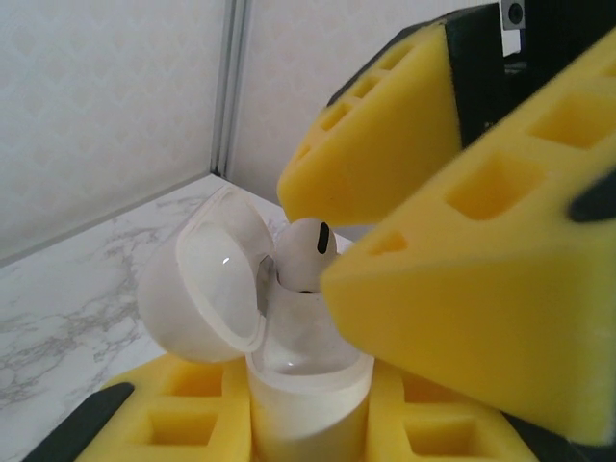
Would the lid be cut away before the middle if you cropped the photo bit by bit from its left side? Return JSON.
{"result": "yes"}
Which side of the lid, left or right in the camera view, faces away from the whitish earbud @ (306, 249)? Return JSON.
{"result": "left"}
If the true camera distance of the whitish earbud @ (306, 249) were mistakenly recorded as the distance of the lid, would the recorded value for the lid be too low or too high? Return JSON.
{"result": "too high"}
